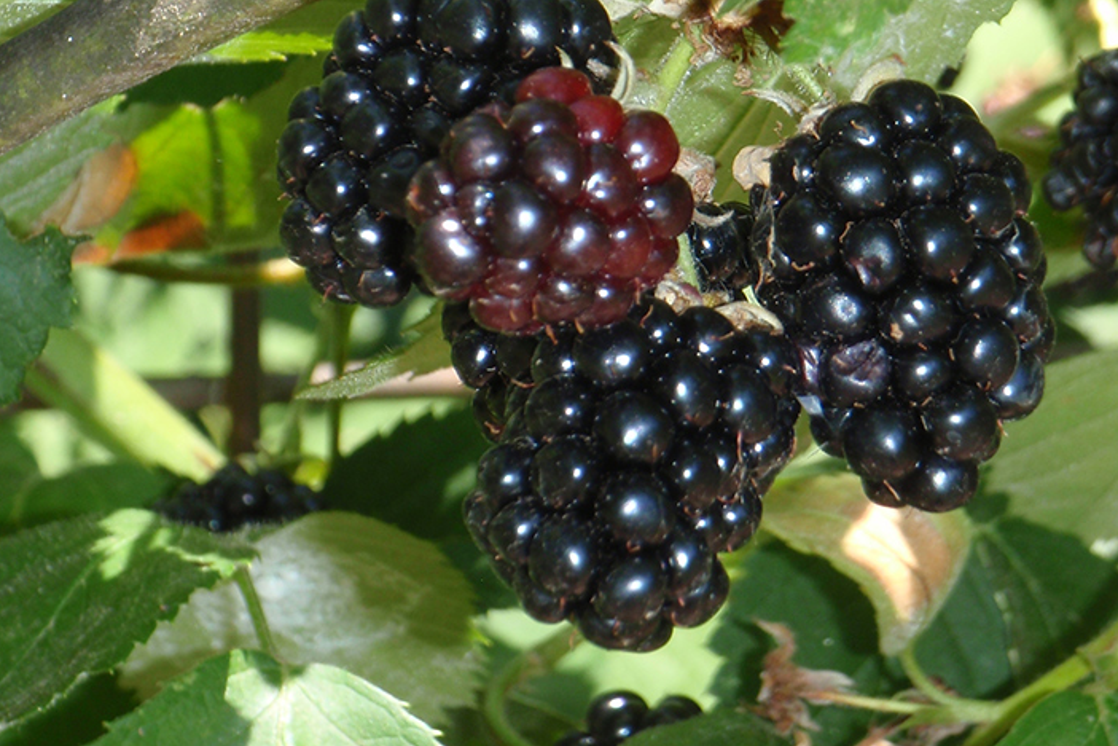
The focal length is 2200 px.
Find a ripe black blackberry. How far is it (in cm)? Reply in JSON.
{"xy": [905, 290], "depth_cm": 11.3}
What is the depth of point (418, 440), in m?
0.202
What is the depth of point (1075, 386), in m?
0.180
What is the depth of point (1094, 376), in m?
0.179
